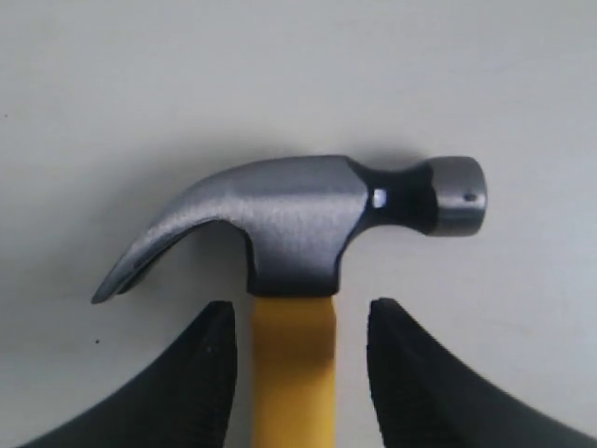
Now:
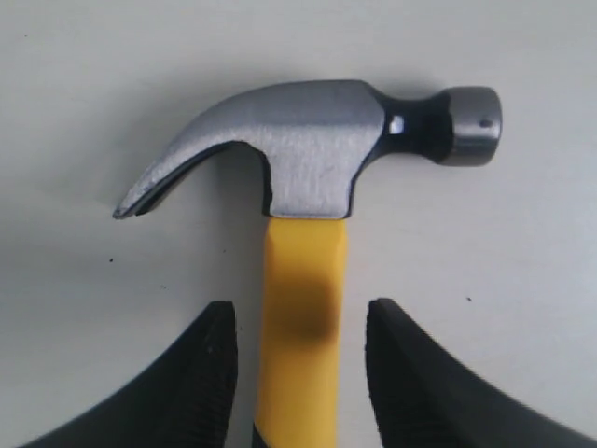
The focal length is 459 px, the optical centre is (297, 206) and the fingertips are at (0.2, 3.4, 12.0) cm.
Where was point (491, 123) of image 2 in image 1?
[475, 197]
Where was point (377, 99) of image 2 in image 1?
[359, 175]
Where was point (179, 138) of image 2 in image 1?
[158, 219]
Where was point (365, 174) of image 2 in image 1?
[350, 247]
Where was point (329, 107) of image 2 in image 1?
[311, 185]
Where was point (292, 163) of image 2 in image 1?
[275, 241]
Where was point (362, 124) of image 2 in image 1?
[345, 200]
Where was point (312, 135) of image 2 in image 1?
[295, 213]
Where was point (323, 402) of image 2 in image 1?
out of view
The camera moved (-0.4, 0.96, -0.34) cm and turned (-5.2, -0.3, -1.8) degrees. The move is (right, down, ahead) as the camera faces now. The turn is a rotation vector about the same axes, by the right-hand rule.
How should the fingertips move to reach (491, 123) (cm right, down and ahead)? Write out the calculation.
Same point in image 1: (475, 197)
Lens distortion: small
With the camera's turn undone = (475, 197) rotated by (5.2, 0.3, 1.8) degrees = (480, 161)
Shift in y = 161 - 123 = 38 px
Pixels from centre = 161 - 206 = -45 px
Depth = (focal length * move down - pixels from centre * move ahead) / shift = (459 * 0.96 - (-45) * (-0.34)) / 38 = (440.64 - 15.3) / 38 = 425.34 / 38 = 11.2 cm
Right of the camera = (x - centre x) * depth / focal length = (491 - 297) * 11.2 / 459 = 4.7 cm
Down from the camera = (y - centre y) * depth / focal length = (123 - 206) * 11.2 / 459 = -2.0 cm
From the fingertips = (right, down, depth) - fingertips = (4.7, -2.0, 11.2) - (0.2, 3.4, 12.0) = (4.5, -5.4, -0.8) cm
Between the fingers? no
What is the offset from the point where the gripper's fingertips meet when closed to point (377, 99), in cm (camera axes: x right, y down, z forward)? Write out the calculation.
Same point in image 1: (359, 175)
Lens distortion: small
With the camera's turn undone = (359, 175) rotated by (5.2, 0.3, 1.8) degrees = (364, 135)
Shift in y = 135 - 99 = 36 px
Pixels from centre = 135 - 206 = -71 px
Depth = (focal length * move down - pixels from centre * move ahead) / shift = (459 * 0.96 - (-71) * (-0.34)) / 36 = (440.64 - 24.14) / 36 = 416.5 / 36 = 11.6 cm
Right of the camera = (x - centre x) * depth / focal length = (377 - 297) * 11.6 / 459 = 2.0 cm
Down from the camera = (y - centre y) * depth / focal length = (99 - 206) * 11.6 / 459 = -2.7 cm
From the fingertips = (right, down, depth) - fingertips = (2.0, -2.7, 11.6) - (0.2, 3.4, 12.0) = (1.8, -6.1, -0.4) cm
Between the fingers? no
